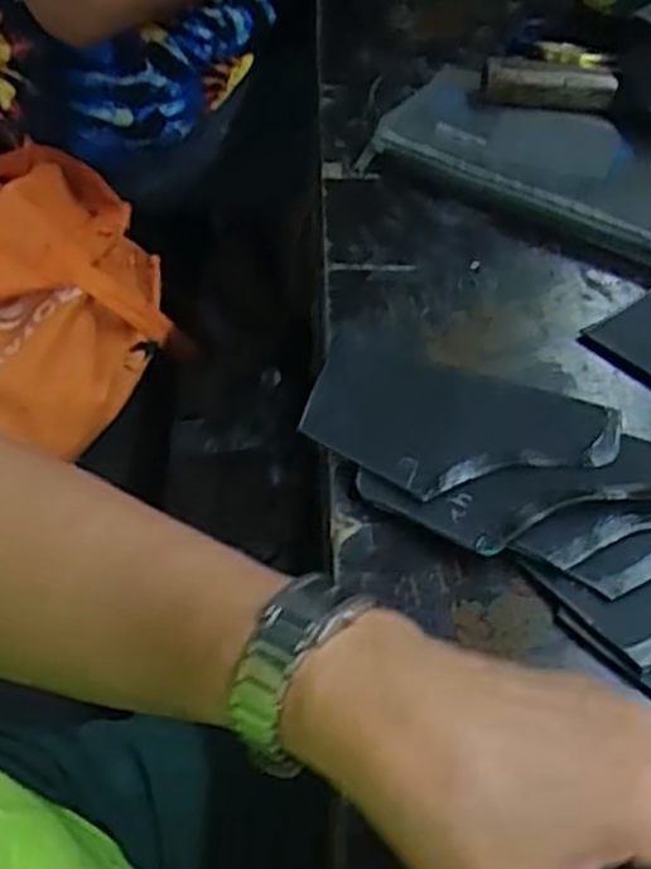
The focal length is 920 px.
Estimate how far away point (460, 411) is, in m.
0.43
